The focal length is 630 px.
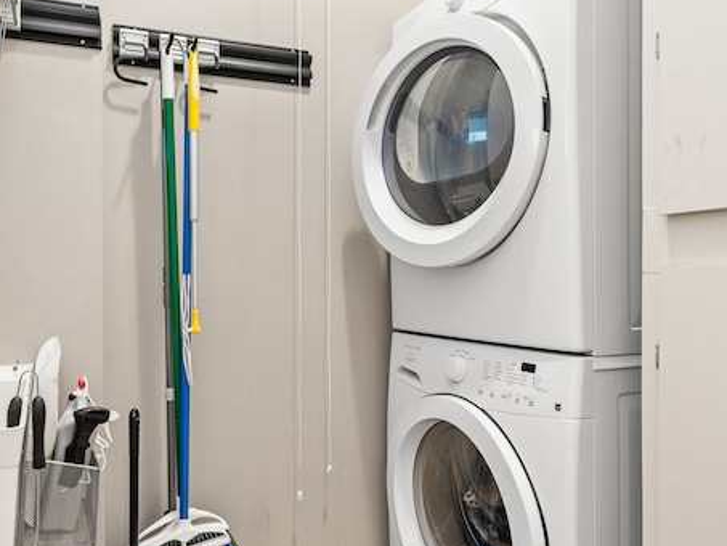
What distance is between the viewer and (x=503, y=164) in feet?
4.25

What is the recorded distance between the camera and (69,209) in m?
1.33

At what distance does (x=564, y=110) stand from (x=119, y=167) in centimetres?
100

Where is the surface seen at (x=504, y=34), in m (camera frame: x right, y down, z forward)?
(0.27, -0.46, 1.21)

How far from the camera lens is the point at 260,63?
1601 millimetres

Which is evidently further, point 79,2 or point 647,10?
point 79,2

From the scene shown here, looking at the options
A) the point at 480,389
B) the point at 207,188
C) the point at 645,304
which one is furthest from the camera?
the point at 207,188

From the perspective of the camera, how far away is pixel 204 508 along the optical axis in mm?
1554

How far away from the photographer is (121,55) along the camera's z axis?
56.2 inches

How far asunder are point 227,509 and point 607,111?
126cm

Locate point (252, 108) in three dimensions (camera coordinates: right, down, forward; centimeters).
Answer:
(-29, -43, 161)

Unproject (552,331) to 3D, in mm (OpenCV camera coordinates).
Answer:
(347, 108, 1181)

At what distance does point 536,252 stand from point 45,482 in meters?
0.99

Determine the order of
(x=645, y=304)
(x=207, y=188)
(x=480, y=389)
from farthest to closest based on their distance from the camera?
1. (x=207, y=188)
2. (x=480, y=389)
3. (x=645, y=304)

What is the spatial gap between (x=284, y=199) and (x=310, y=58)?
1.27 feet

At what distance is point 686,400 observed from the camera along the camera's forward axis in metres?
1.00

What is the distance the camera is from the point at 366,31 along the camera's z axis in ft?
5.71

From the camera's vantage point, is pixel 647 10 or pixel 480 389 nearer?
pixel 647 10

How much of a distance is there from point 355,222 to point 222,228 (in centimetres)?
37

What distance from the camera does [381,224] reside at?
1450mm

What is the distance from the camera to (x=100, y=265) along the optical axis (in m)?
1.36

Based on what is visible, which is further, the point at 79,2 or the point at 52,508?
the point at 79,2

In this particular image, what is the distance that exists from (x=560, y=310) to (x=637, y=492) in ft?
1.22
